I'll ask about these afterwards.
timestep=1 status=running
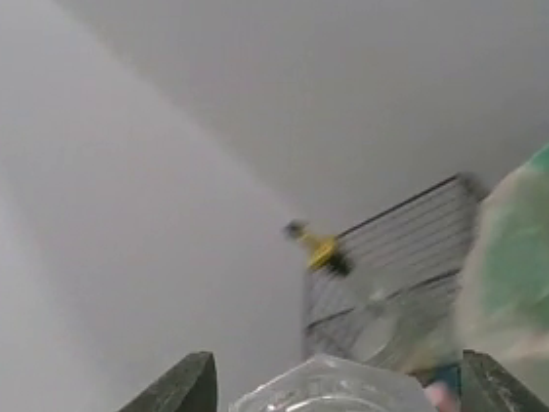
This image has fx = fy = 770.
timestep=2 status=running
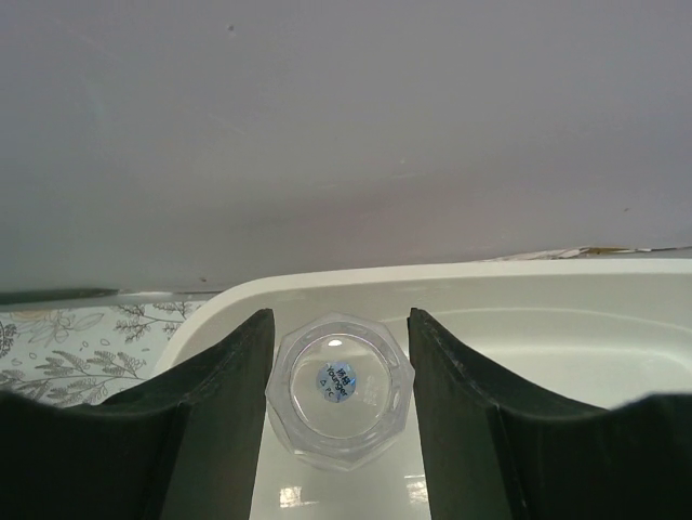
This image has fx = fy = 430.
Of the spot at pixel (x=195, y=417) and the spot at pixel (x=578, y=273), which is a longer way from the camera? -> spot at pixel (x=578, y=273)
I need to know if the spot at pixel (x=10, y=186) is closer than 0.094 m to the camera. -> no
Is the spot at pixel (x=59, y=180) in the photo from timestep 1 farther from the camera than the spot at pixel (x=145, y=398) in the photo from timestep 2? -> yes
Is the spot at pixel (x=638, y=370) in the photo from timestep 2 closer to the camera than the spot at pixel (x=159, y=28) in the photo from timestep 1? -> yes
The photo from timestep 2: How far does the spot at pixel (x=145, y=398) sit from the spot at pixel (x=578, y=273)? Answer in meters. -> 0.199
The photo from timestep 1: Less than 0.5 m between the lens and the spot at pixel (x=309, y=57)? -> no
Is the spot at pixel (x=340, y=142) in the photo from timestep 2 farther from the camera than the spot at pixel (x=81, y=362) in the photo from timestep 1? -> no
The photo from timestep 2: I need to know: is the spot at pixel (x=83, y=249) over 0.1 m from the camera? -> yes
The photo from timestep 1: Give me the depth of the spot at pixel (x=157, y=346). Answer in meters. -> 0.880
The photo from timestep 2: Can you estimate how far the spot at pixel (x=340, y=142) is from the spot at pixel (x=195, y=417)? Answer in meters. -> 0.139
